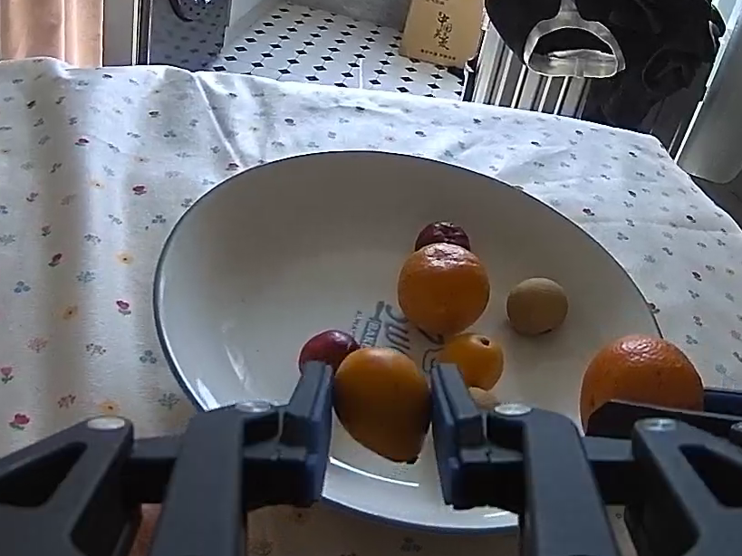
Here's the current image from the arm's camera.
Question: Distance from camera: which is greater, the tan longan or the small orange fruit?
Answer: the tan longan

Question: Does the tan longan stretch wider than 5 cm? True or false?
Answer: false

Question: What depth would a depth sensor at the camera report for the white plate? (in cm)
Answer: ~28.3 cm

